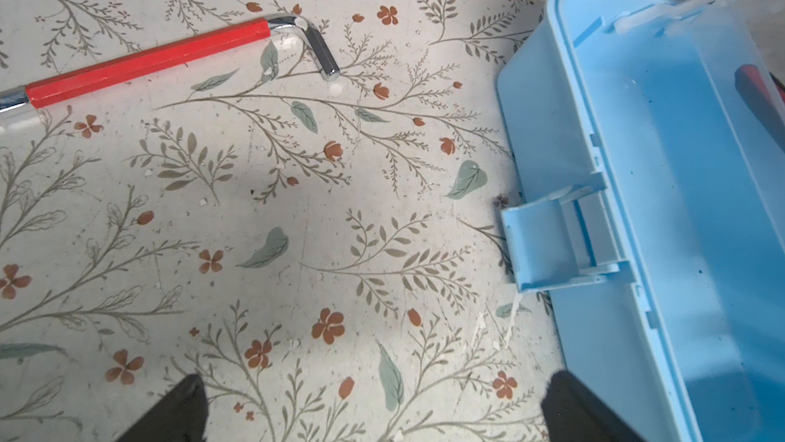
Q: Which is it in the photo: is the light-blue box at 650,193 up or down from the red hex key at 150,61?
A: down
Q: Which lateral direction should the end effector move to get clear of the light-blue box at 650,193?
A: left
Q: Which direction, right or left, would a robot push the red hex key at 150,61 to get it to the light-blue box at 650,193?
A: right
